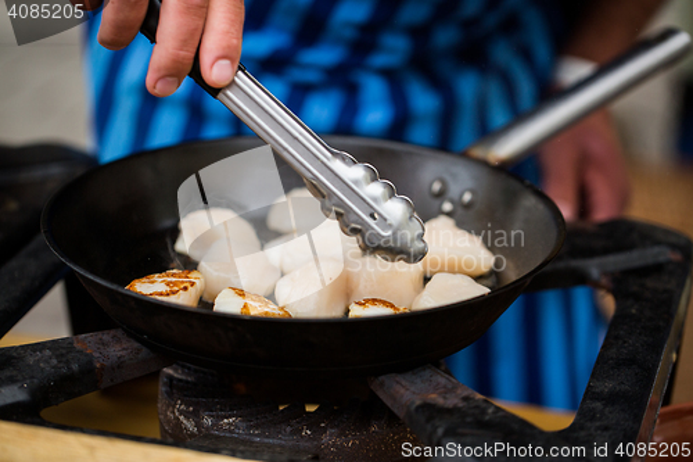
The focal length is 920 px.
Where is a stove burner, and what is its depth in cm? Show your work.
Pixel: (275, 422)
Endpoints: (161, 400), (416, 439)
Size in the image = √((416 − 161)² + (439 − 400)²) = 258 px
Physical size ≈ 13.6 cm
Depth = focal length × physical size ÷ size in the image = 920 × 13.6 ÷ 258 = 48.5 cm
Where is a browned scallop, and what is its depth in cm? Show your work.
Pixel: (171, 286)
Endpoints: (126, 286), (204, 287)
Size in the image = √((204 − 126)² + (287 − 286)²) = 78 px
Physical size ≈ 4.1 cm
Depth = focal length × physical size ÷ size in the image = 920 × 4.1 ÷ 78 = 48.4 cm
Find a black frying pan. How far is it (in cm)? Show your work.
Pixel: (147, 219)
Endpoints: (86, 286), (685, 47)
Size in the image = √((685 − 86)² + (286 − 47)²) = 645 px
Physical size ≈ 36.9 cm
Depth = focal length × physical size ÷ size in the image = 920 × 36.9 ÷ 645 = 52.6 cm
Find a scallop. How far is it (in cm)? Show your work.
Pixel: (315, 246)
Endpoints: (273, 257), (354, 237)
Size in the image = √((354 − 273)² + (257 − 237)²) = 83 px
Physical size ≈ 4.6 cm
Depth = focal length × physical size ÷ size in the image = 920 × 4.6 ÷ 83 = 51.0 cm
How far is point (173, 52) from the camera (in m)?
0.433
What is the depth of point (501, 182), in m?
0.567
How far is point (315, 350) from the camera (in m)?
0.427
